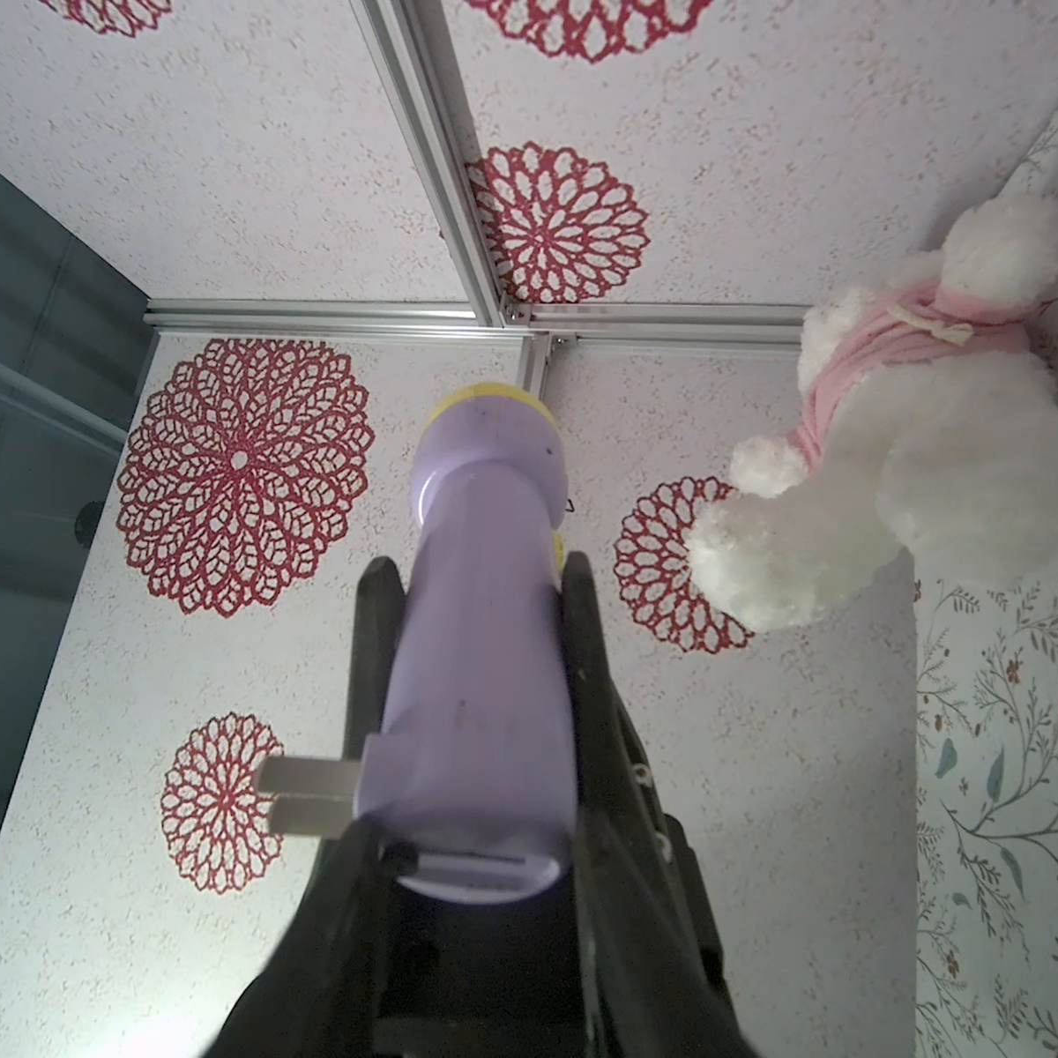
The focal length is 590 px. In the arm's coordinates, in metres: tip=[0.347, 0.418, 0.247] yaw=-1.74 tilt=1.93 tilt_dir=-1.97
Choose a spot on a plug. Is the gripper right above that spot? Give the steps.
Plug: pixel (302, 797)
Going straight down, the gripper lands at: (494, 860)
Offset right in the image ≈ -0.004 m
Offset up in the image ≈ -0.004 m
Image right, in the arm's axes = (cos(yaw), sin(yaw)) = (cos(-1.74), sin(-1.74)) = (-0.168, -0.986)
Image up, in the arm's axes = (-sin(yaw), cos(yaw)) = (0.986, -0.168)
Move = offset right · image right + offset up · image up = -0.004 · (-0.168, -0.986) + (-0.004) · (0.986, -0.168) = (-0.003, 0.005) m
Target = tip + move = (0.347, 0.418) + (-0.003, 0.005) = (0.344, 0.423) m
Length of the move = √((-0.003)² + 0.005²) = 0.006 m
Lined up (within 0.02 m)? 0.006 < 0.02, so yes
